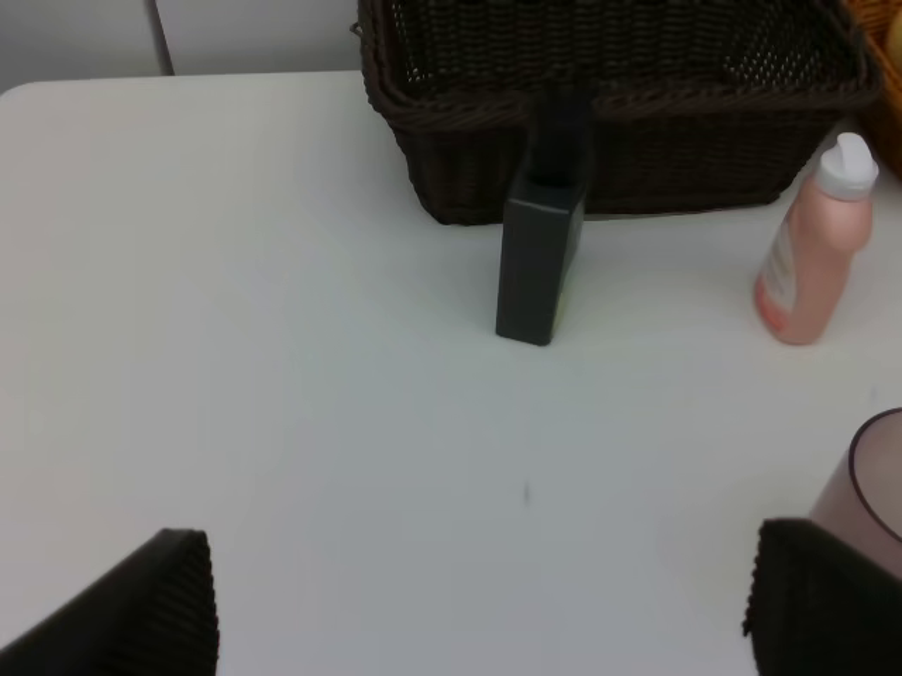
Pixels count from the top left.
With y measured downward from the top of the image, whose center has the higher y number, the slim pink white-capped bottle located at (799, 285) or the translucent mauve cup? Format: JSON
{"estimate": "the translucent mauve cup"}
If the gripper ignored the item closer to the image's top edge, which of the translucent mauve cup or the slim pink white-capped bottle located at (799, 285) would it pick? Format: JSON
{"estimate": "the translucent mauve cup"}
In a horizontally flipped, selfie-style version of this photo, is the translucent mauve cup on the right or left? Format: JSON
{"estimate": "left"}
